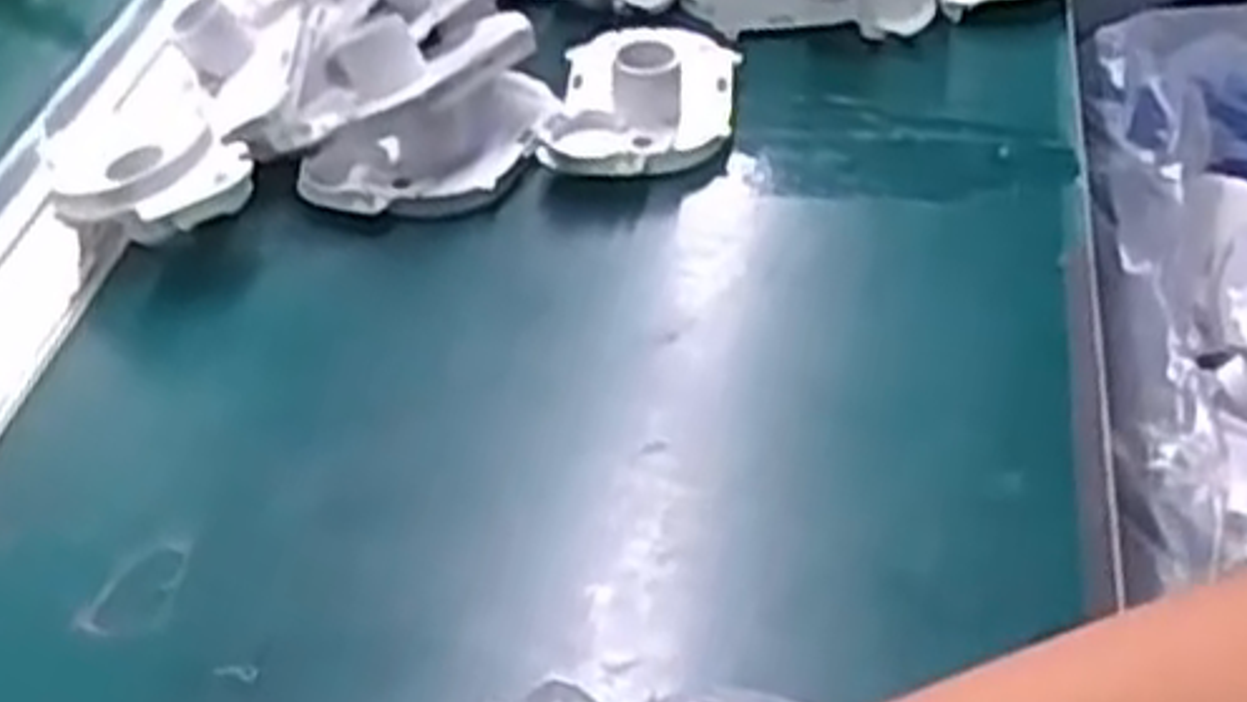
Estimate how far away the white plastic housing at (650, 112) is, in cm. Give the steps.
Opposite edges: (538, 132), (733, 132)
Actual size ≈ 7.6 cm
Size in pixels = 733 - 538 = 195 px
Focal length ≈ 1660 px
Distance = focal length · actual size / size in pixels = 1660 · 7.6 / 195 = 64.7 cm
